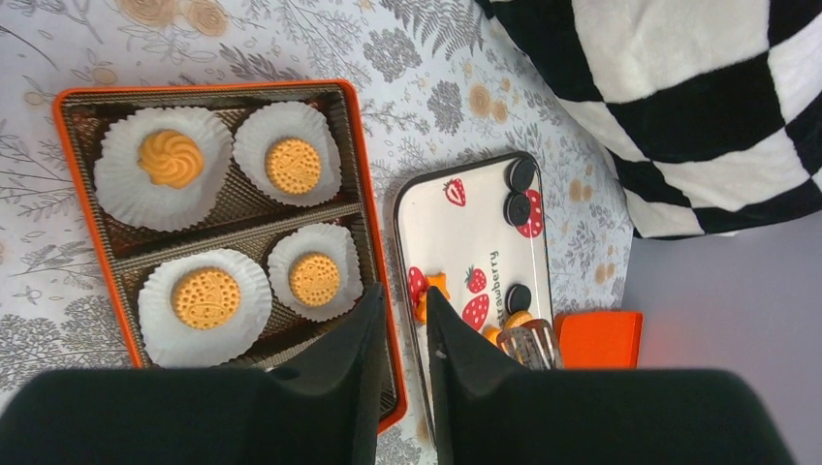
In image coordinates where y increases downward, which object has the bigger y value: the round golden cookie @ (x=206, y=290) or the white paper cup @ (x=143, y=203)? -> the round golden cookie
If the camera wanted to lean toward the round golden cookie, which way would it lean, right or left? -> left
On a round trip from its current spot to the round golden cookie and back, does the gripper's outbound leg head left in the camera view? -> yes
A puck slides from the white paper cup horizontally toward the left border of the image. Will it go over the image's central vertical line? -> no
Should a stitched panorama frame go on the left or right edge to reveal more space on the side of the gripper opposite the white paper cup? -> right
